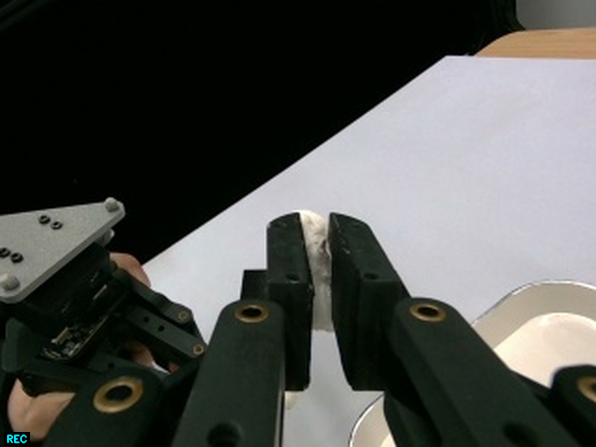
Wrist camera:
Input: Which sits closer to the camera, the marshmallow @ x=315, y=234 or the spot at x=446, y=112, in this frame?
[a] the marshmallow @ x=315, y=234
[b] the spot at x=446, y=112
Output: a
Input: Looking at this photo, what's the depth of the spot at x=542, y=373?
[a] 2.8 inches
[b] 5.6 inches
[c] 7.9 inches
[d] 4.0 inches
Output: c
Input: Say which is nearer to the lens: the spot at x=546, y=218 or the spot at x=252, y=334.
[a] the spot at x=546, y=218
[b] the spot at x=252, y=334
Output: b
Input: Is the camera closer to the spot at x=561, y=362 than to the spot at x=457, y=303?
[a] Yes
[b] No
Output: a
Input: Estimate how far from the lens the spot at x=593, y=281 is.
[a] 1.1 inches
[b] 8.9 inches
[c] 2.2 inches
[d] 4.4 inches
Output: b
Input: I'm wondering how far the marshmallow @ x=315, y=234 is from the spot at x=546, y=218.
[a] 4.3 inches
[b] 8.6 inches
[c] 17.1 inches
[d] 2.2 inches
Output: b
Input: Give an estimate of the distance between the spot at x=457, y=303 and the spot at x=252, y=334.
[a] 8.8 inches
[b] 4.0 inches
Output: a
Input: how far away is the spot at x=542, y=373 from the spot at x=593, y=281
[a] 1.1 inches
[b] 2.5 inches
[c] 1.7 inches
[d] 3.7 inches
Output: b
